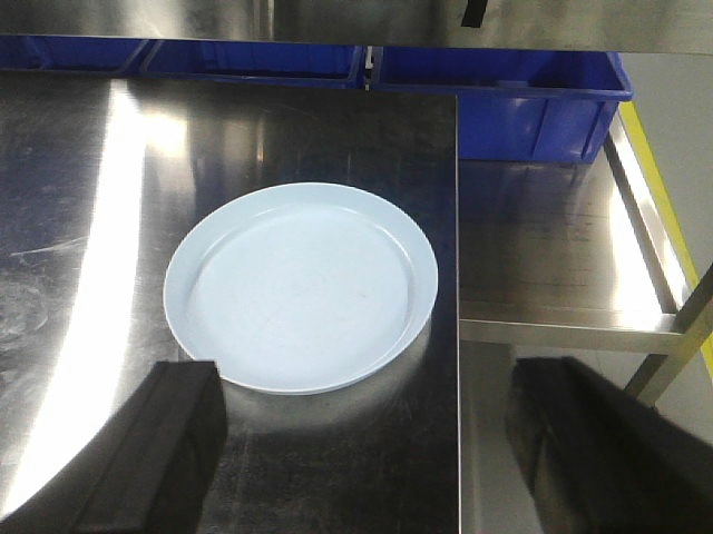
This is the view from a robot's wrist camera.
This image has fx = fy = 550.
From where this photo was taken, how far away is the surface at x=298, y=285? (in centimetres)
approx. 38.1 cm
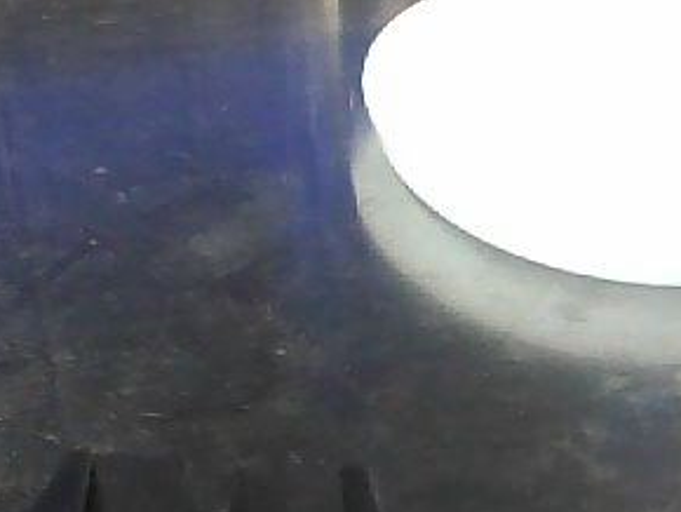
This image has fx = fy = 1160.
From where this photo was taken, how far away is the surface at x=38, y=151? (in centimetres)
approx. 41.7 cm
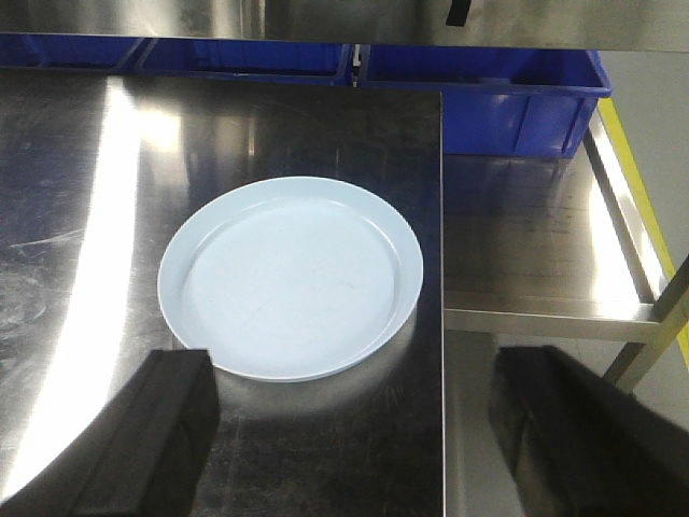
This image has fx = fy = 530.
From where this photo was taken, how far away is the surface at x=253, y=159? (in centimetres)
approx. 48.2 cm
